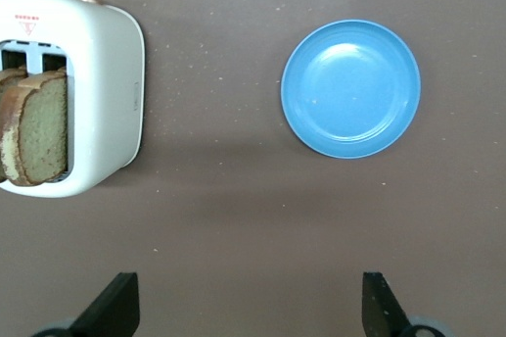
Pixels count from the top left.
Carrying the toasted bread slice near (32, 110) to the blue plate near (349, 80) means a horizontal move to the right in the frame.
With the toasted bread slice near (32, 110) as reference, camera depth of the blue plate near (349, 80): farther.
